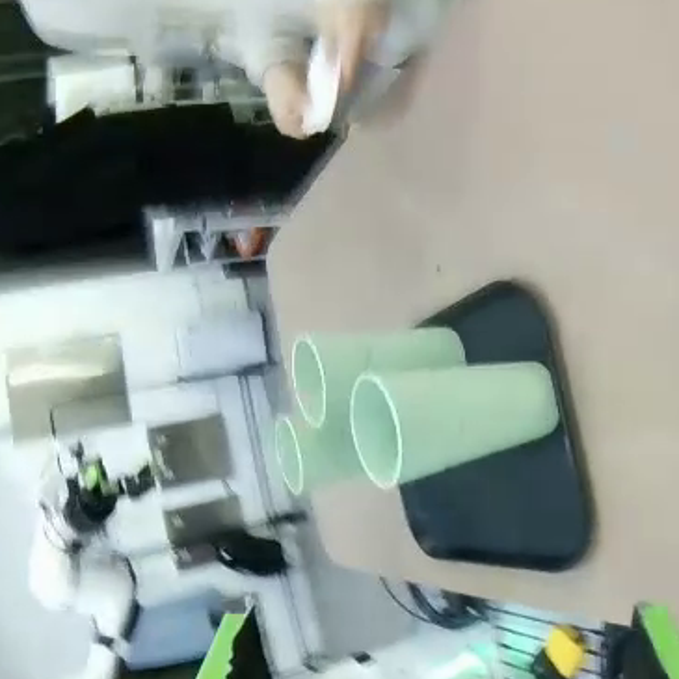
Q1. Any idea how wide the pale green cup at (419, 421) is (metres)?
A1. Best guess: 0.073 metres.

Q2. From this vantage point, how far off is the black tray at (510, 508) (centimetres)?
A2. Looks like 65.5 centimetres.

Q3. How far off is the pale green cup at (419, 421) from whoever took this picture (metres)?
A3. Depth: 0.482 metres.

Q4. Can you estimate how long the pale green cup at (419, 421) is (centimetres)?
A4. Roughly 16.9 centimetres at its longest.

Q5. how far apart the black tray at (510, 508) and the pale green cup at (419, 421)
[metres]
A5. About 0.210 metres.

